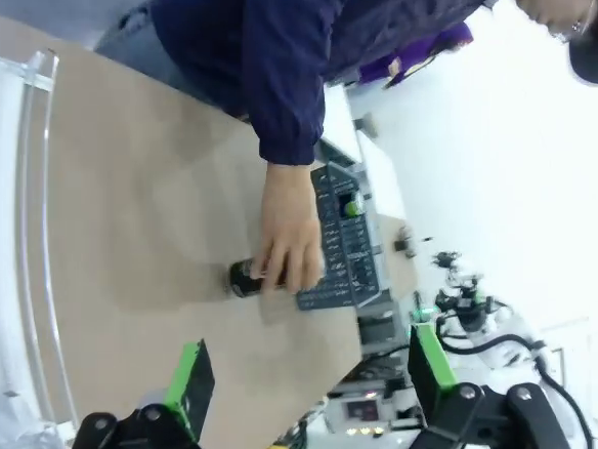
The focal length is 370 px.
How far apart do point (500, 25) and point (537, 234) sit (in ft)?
8.751

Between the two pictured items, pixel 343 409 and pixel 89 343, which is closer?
pixel 89 343

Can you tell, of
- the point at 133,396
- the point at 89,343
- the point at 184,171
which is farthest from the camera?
the point at 184,171

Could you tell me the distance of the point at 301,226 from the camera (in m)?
0.482

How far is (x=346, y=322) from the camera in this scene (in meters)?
0.986

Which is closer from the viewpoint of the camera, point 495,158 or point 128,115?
point 128,115

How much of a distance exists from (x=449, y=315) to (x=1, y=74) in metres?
0.996

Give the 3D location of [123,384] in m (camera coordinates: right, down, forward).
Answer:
(-0.190, 0.171, 0.343)

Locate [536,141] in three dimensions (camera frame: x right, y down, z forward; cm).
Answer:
(272.1, -97.5, 359.4)

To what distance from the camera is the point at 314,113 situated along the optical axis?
452 mm

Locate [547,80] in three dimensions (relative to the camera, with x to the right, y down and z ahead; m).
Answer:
(2.958, -1.755, 3.506)

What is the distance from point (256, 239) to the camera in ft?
2.195

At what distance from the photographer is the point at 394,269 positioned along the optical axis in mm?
2533

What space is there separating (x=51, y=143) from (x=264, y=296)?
43.7 cm

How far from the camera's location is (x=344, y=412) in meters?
2.764

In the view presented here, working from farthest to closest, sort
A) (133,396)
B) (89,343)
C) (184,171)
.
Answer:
(184,171), (133,396), (89,343)

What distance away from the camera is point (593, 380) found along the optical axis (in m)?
3.138

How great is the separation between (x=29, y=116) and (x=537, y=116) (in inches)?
182.24

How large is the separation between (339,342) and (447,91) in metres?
4.050

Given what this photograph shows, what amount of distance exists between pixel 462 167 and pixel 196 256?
407.8cm

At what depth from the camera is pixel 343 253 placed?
779 mm

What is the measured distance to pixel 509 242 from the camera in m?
3.738
